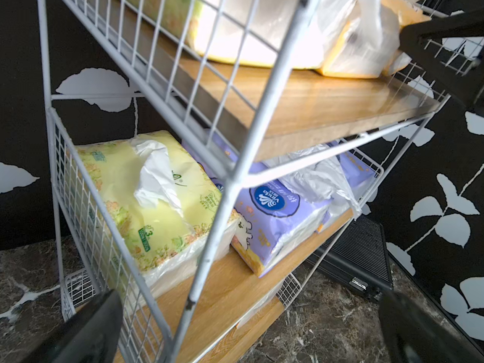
L/R offset to the pale yellow tissue pack @ (166, 237) from the tips?

59 millimetres left

Looking at this photo, what's the depth of the pale yellow tissue pack @ (166, 237)?

170 millimetres

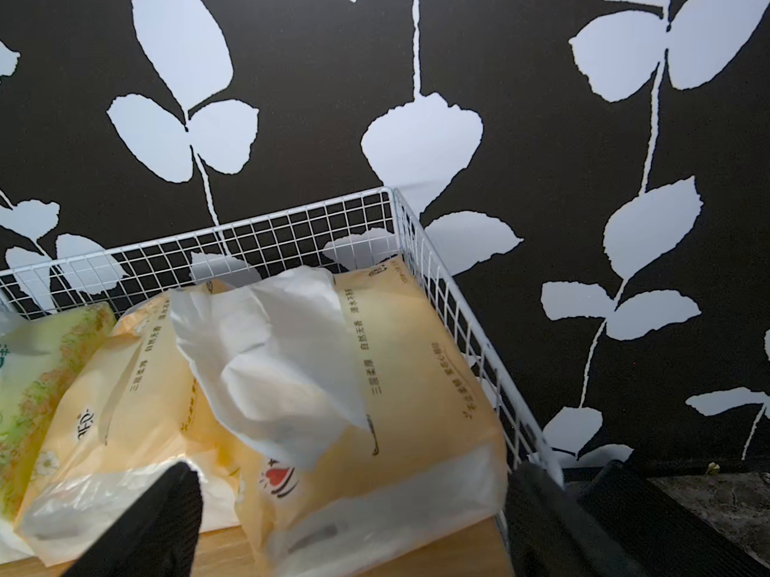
L/R offset to the pale yellow tissue pack @ (135, 422) from the tips?

89 millimetres left

Looking at this photo, what's the depth of the pale yellow tissue pack @ (135, 422)?

163 millimetres

